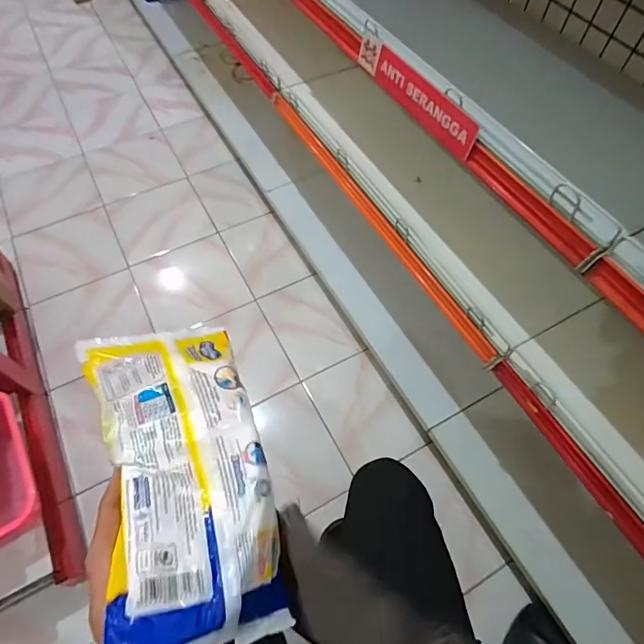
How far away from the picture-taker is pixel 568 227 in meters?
0.58

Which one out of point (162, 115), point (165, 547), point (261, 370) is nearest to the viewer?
point (165, 547)

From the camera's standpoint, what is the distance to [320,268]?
50.22 inches

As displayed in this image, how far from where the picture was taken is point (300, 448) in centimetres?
108.8

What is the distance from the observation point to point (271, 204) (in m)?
1.37

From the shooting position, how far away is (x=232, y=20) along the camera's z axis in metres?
1.22

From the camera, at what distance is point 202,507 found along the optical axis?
0.36 m

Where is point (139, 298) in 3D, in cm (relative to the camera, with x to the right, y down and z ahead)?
(-53.9, -7.0, 130.7)

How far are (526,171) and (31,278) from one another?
4.493 ft

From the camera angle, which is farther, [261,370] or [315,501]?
[261,370]

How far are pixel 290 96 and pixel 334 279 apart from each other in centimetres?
47.3

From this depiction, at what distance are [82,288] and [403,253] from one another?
37.50 inches

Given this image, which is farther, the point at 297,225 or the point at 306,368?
the point at 297,225

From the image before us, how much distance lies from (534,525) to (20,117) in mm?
2117

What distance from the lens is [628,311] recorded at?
0.55 meters

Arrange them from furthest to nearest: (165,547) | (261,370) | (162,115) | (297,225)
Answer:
1. (162,115)
2. (297,225)
3. (261,370)
4. (165,547)

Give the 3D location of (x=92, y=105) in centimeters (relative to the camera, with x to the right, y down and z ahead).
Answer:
(-87.8, -82.9, 169.2)

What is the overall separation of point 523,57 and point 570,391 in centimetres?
60.8

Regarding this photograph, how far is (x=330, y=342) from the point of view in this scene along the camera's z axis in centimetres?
119.6

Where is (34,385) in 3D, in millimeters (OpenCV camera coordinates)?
(-701, 155, 1078)

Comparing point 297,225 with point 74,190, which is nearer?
point 297,225

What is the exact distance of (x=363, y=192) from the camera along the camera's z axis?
3.093ft

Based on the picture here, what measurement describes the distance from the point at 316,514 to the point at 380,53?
2.953 ft
